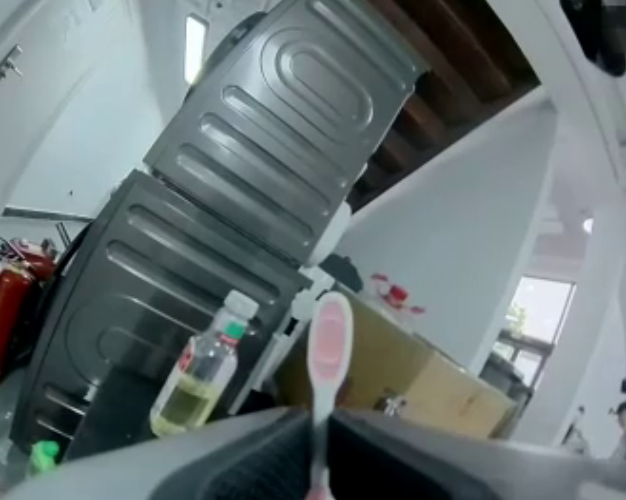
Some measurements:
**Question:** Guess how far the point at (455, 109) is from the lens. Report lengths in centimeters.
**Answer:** about 160.1 centimeters

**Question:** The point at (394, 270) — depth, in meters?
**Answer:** about 1.717 meters

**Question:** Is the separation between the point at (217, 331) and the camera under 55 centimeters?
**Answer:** yes

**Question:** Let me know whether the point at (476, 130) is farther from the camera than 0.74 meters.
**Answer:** yes

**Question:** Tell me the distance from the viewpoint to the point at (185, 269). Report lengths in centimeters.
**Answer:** about 63.4 centimeters

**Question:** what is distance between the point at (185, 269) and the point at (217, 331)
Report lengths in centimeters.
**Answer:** about 35.9 centimeters

